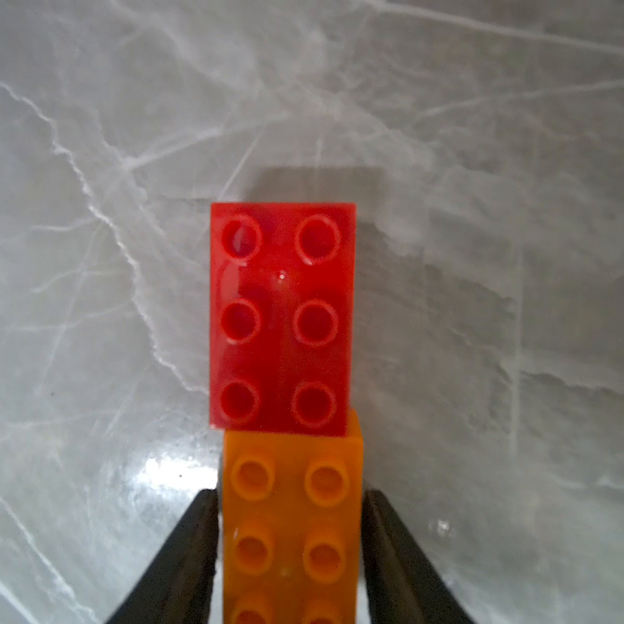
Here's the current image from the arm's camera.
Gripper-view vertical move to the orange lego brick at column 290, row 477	up
